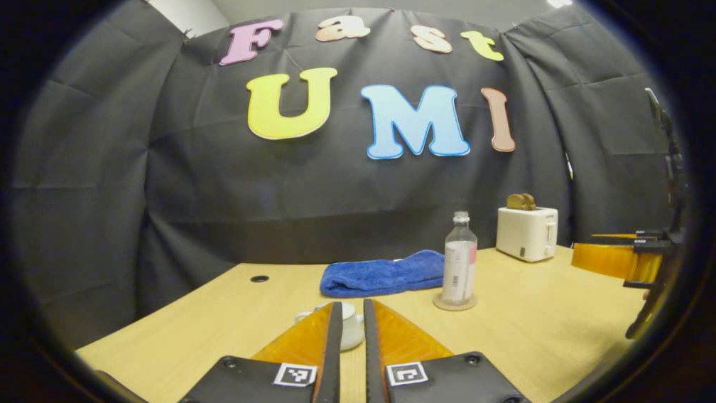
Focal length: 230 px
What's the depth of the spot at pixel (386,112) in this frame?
That's 74.9 cm.
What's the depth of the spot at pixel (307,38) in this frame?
That's 73.5 cm.
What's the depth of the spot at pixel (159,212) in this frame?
That's 64.8 cm.
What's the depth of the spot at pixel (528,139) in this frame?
That's 80.5 cm.
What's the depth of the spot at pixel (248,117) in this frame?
That's 70.2 cm.
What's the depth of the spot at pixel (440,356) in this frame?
That's 6.8 cm.
